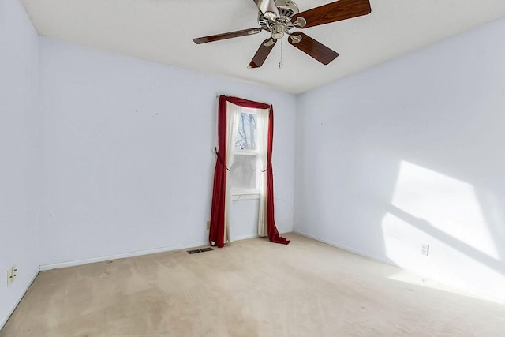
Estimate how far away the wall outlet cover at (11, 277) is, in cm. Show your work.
Edges: (10, 267), (9, 285)
True size ~ 12.4 cm
Size in the image = sqrt((10 - 9)**2 + (285 - 267)**2) = 18 px
Focal length ~ 250 px
Distance from the camera = focal length * true size / size in the image = 250 * 12.4 / 18 = 172.2 cm
